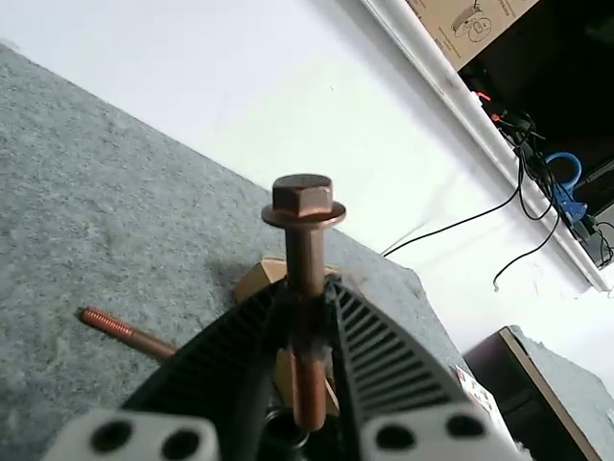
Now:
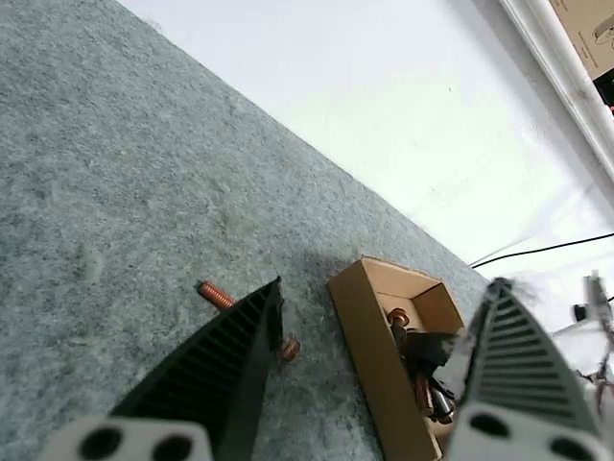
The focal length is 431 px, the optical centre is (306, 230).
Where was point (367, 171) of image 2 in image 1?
[268, 175]
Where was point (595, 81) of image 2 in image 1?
[459, 71]
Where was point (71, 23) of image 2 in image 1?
out of view
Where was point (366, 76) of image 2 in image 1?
[248, 82]
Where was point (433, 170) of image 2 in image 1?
[330, 167]
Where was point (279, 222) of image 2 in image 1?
[174, 236]
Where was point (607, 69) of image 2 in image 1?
[469, 58]
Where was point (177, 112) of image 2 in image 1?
[43, 134]
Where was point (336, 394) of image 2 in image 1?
hidden
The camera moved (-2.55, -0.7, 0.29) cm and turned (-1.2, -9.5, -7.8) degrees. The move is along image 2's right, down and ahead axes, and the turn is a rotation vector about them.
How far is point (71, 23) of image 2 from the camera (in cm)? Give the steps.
Same point in image 1: out of view, so can't triangulate
Depth by eye: about 31.5 cm
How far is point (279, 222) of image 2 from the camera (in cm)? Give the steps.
Same point in image 1: (174, 236)
Lens distortion: small
With the camera's turn undone = (174, 236) rotated by (1.2, 9.5, 7.8) degrees = (250, 214)
Parallax in x = 250 - 279 = -29 px
Pixels from centre = 250 - 306 = -56 px
Depth = (focal length * move right - pixels from centre * move ahead) / parallax = (431 * (-2.55) - (-56) * 0.29) / (-29) = (-1099.05 - (-16.24)) / (-29) = -1082.81 / (-29) = 37.3 cm
